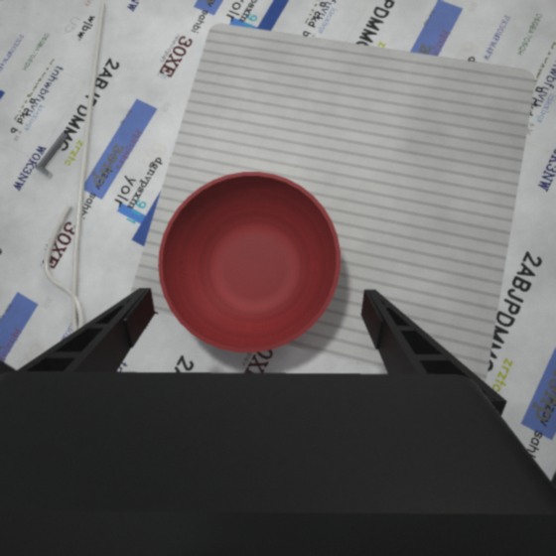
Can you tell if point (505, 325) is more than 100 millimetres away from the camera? Yes
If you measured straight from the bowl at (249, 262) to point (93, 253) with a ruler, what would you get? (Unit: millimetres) roughly 134 millimetres
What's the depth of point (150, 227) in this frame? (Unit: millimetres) I'd say 280 millimetres.
